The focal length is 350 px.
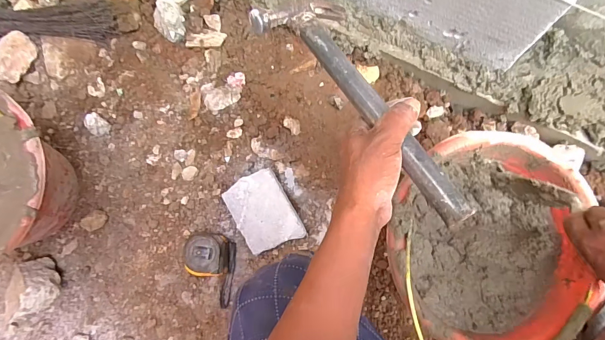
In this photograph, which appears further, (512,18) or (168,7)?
(168,7)

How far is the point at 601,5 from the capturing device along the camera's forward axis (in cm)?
57.8

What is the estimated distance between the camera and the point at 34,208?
1.659 feet

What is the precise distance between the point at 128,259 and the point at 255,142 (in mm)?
328

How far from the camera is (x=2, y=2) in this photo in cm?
80.8

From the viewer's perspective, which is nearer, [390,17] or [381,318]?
[381,318]

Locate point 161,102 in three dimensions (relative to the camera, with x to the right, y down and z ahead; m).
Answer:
(-0.287, -0.137, 0.735)

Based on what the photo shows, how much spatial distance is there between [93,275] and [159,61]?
45.3 cm

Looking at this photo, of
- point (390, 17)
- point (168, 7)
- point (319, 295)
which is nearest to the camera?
point (319, 295)

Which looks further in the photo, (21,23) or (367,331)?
(21,23)

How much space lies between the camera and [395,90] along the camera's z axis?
2.358 feet

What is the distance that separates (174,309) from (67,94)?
49.1cm

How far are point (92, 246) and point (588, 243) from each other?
2.534 feet

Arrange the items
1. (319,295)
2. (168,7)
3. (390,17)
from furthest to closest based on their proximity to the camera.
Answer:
1. (168,7)
2. (390,17)
3. (319,295)

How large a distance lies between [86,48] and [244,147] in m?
0.401

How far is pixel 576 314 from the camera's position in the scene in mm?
402

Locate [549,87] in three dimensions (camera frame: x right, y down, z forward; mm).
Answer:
(478, -159, 658)

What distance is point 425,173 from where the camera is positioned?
302 mm

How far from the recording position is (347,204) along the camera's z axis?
0.299 metres

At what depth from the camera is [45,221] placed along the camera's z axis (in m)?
0.599

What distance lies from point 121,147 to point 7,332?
1.317 ft

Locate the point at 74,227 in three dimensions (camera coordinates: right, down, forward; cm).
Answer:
(-44.3, 11.3, 69.2)

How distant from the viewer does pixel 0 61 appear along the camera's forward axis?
70.3 cm
